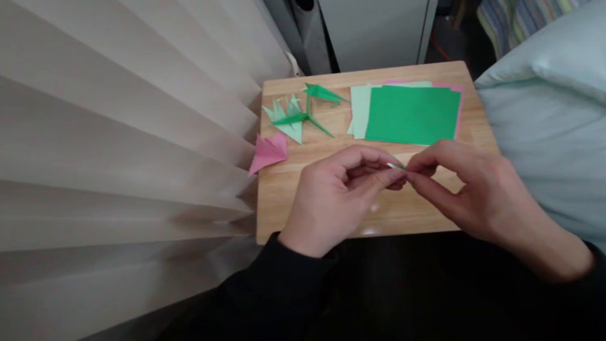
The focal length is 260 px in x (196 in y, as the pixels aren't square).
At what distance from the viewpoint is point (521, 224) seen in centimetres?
15.9

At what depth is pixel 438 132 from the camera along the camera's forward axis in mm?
406

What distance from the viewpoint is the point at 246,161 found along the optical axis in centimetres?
49.5

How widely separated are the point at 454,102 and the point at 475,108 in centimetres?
3.8

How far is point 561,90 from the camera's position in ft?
1.00

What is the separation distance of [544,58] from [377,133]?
10.61 inches

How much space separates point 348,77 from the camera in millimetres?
493

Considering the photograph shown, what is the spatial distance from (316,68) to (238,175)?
23.89 inches

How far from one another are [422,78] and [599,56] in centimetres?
25.3

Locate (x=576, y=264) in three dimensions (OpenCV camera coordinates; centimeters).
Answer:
(18.4, 8.7, 14.9)

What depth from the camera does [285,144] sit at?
1.575ft

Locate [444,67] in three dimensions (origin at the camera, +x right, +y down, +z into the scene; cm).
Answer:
(26.4, -26.1, 44.1)

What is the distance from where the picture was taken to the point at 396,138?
423 millimetres

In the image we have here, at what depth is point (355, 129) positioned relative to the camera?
1.478 feet

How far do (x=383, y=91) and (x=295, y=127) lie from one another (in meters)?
0.19

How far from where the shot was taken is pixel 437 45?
0.87 meters

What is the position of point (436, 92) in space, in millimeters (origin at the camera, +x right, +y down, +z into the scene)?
(239, -187, 430)

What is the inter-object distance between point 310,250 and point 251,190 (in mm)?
300
